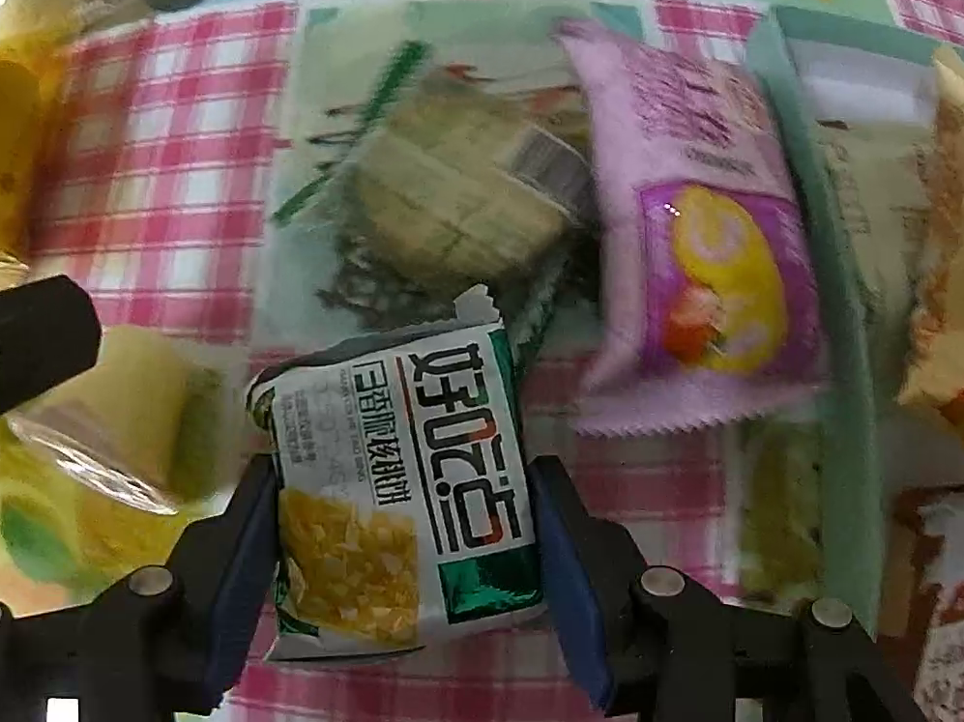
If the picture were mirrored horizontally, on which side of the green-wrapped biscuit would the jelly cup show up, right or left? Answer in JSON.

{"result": "right"}

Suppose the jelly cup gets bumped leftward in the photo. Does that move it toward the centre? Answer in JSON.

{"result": "no"}

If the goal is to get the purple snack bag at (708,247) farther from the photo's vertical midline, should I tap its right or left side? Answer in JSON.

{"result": "left"}

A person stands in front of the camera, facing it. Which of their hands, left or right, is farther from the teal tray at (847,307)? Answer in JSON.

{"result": "right"}

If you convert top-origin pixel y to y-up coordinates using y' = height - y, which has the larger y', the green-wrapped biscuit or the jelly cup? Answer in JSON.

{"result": "the green-wrapped biscuit"}

